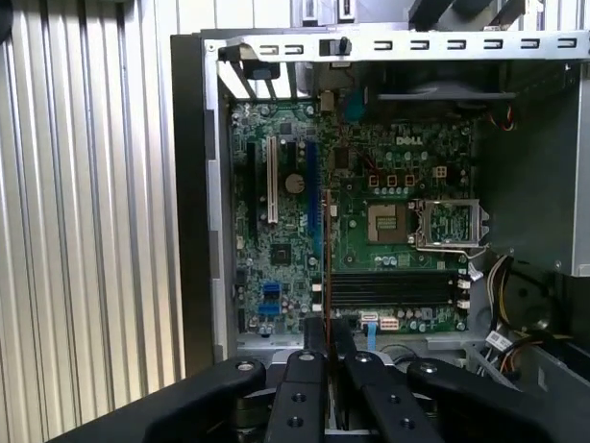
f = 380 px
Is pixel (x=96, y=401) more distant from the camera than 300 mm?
yes
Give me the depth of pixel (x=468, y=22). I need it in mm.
roughly 386 mm
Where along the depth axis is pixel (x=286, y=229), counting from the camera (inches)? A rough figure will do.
roughly 15 in
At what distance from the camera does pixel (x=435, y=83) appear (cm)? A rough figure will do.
roughly 24 cm
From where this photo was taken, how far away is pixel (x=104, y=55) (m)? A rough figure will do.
roughly 0.40 m
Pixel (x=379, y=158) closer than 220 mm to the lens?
no
